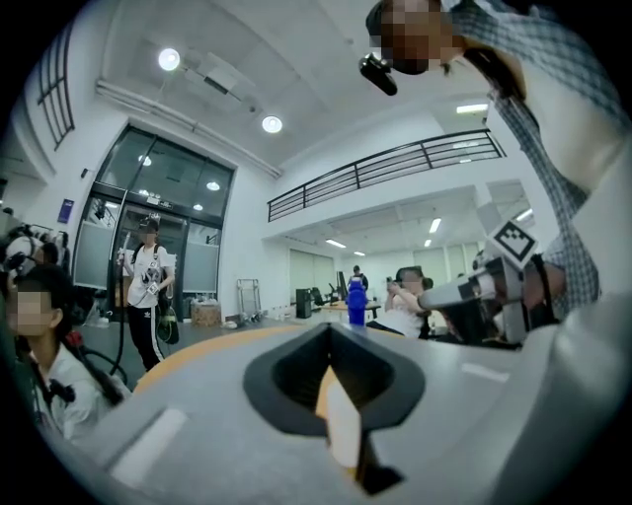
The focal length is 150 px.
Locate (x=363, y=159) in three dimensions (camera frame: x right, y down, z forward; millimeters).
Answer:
(832, -1690, 2394)

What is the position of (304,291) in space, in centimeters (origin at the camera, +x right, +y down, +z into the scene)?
(-35.7, 105.7, 387.2)

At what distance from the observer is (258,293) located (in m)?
3.196

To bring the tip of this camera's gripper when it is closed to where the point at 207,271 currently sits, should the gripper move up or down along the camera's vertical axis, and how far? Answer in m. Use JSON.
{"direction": "down", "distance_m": 0.347}

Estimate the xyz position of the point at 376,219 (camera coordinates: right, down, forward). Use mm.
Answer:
(1177, -654, 2844)

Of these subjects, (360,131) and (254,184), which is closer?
(360,131)

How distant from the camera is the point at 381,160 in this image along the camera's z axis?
2.262 m

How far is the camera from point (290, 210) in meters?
3.342

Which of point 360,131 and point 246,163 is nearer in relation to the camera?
point 360,131

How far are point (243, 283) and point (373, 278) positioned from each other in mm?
4459

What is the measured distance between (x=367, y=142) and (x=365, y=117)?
648 mm

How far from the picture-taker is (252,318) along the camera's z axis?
8.842 ft

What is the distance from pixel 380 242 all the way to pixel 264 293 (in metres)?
3.560

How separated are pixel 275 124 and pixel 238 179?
1.503 metres

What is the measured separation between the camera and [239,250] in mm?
3052

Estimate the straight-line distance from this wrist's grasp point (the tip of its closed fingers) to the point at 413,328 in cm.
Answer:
115.6

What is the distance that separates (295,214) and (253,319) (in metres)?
2.341

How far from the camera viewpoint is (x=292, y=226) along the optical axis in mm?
3093

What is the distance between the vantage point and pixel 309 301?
3979 millimetres

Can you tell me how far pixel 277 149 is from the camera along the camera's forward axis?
3.530 m

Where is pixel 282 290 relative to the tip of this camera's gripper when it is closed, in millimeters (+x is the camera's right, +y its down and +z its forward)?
(-930, 963, 3671)

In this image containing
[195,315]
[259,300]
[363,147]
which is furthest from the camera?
[259,300]

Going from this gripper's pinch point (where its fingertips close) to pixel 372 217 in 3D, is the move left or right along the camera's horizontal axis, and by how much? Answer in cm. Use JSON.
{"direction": "right", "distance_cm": 105.8}

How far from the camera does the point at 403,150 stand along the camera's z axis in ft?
6.758

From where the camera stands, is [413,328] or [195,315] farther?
[195,315]

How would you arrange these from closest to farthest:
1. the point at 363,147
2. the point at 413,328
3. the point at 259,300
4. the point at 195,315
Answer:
the point at 413,328
the point at 195,315
the point at 363,147
the point at 259,300

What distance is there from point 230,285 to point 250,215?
1.678m
